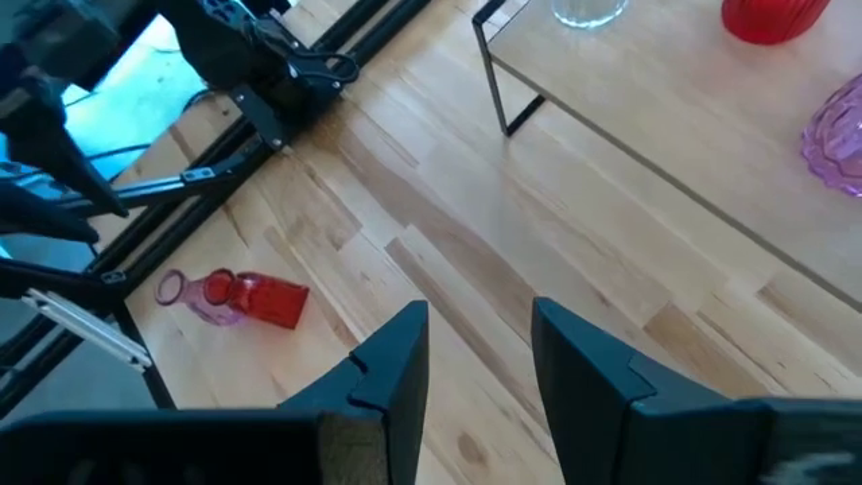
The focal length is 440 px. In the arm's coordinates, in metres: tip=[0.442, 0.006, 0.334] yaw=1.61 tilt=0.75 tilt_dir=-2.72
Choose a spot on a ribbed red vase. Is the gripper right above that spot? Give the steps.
Ribbed red vase: at (764, 20)
Going straight down, the gripper lands at: (567, 369)
Error right in the image ≈ 0.156 m
Error up in the image ≈ 0.215 m
Image right, in the arm's axes = (cos(yaw), sin(yaw)) = (cos(1.61), sin(1.61)) = (-0.039, 0.999)
Image up, in the arm's axes = (-sin(yaw), cos(yaw)) = (-0.999, -0.039)
Move = error right * image right + error up * image up = 0.156 * (-0.039, 0.999) + 0.215 * (-0.999, -0.039) = (-0.221, 0.147) m
Target = tip + move = (0.442, 0.006) + (-0.221, 0.147) = (0.221, 0.153) m
Distance to move = sqrt((-0.221)^2 + 0.147^2) = 0.265 m
Lined up (within 0.02 m)? 0.265 >= 0.02, so no
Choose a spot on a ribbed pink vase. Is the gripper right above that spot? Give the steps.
Ribbed pink vase: at (833, 132)
Going straight down, the gripper lands at: (567, 369)
Error right in the image ≈ 0.169 m
Error up in the image ≈ 0.123 m
Image right, in the arm's axes = (cos(yaw), sin(yaw)) = (cos(1.61), sin(1.61)) = (-0.039, 0.999)
Image up, in the arm's axes = (-sin(yaw), cos(yaw)) = (-0.999, -0.039)
Move = error right * image right + error up * image up = 0.169 * (-0.039, 0.999) + 0.123 * (-0.999, -0.039) = (-0.129, 0.164) m
Target = tip + move = (0.442, 0.006) + (-0.129, 0.164) = (0.313, 0.170) m
Distance to move = sqrt((-0.129)^2 + 0.164^2) = 0.209 m
Lined up (within 0.02 m)? 0.209 >= 0.02, so no
